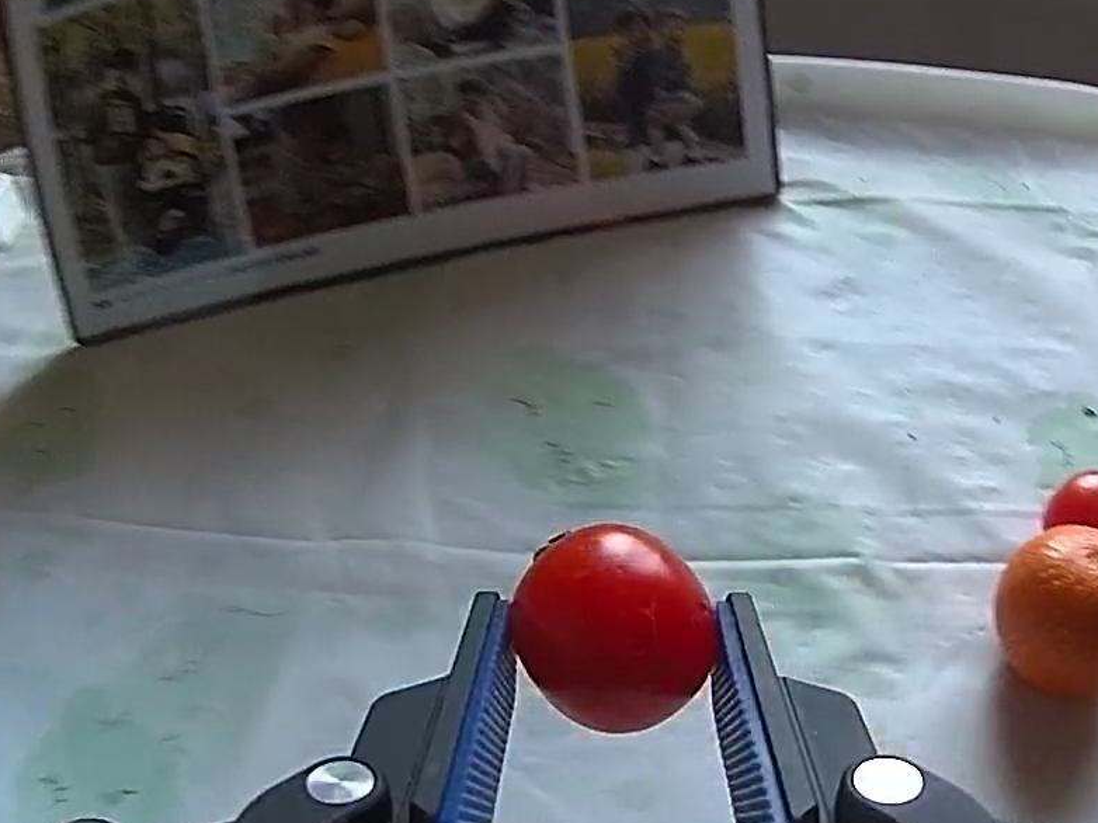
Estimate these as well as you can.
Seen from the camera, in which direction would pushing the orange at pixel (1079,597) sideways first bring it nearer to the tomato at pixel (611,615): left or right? Left
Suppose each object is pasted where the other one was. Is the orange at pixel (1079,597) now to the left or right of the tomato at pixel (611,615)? Left
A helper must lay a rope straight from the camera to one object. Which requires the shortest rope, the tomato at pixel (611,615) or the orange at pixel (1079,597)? The tomato
